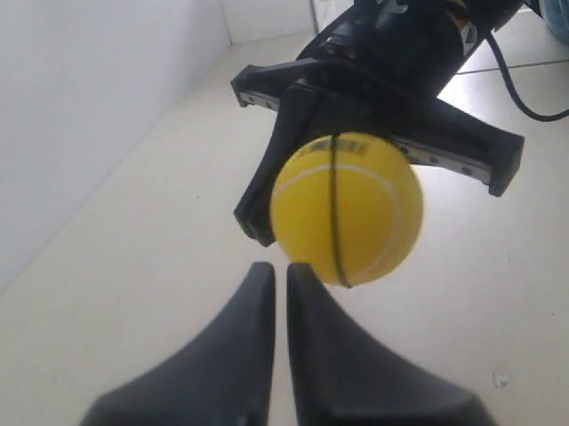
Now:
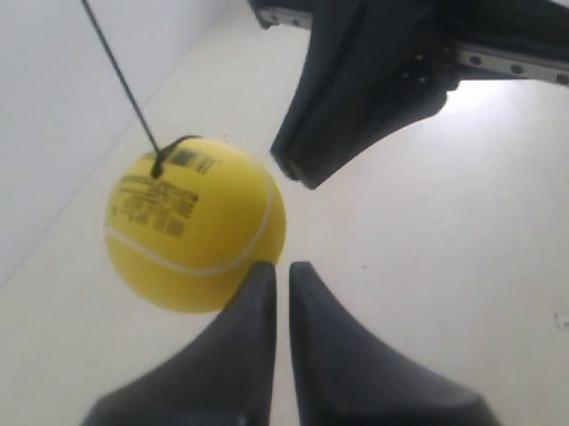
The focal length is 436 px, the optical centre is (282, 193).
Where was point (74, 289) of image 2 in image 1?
[34, 348]
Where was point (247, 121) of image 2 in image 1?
[218, 183]
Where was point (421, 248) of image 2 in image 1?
[379, 309]
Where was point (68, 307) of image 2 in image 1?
[28, 366]
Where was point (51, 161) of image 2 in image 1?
[20, 216]
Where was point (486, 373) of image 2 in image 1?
out of view
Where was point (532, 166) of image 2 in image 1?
[476, 234]
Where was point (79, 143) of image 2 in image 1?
[49, 199]
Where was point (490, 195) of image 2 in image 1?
[439, 260]
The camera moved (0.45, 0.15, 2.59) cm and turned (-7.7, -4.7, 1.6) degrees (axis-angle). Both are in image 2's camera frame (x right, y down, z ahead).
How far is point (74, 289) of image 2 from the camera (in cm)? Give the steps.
Match in image 1: (34, 348)
Lens distortion: small
Without the rotation = (34, 348) rotated by (7.7, 4.7, -1.6) degrees = (91, 286)
Parallax in x = 91 − 74 = 17 px
Pixels from centre = 91 − 282 = -191 px
Depth = (focal length × move right − pixels from centre × move ahead) / parallax = (436 × 0.45 − (-191) × 2.59) / 17 = (196.2 − (-494.69)) / 17 = 690.89 / 17 = 40.6 cm
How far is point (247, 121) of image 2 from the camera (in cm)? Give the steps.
Match in image 1: (218, 183)
Lens distortion: small
Without the rotation = (218, 183) rotated by (7.7, 4.7, -1.6) degrees = (253, 125)
Parallax in x = 253 − 247 = 6 px, too small to triangulate
Estimated depth ≈ 52.9 cm
